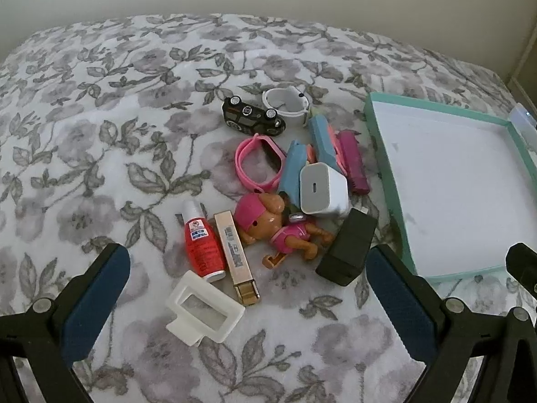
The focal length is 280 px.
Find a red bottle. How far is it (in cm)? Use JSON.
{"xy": [201, 241], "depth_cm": 21.7}
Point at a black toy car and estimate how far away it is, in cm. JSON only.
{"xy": [253, 118], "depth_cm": 29.3}
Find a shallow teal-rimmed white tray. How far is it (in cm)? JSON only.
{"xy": [387, 172], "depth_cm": 25.5}
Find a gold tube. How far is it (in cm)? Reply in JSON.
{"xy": [236, 263], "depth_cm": 20.5}
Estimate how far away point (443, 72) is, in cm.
42.1
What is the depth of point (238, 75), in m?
0.375
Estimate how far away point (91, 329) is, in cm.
6.7
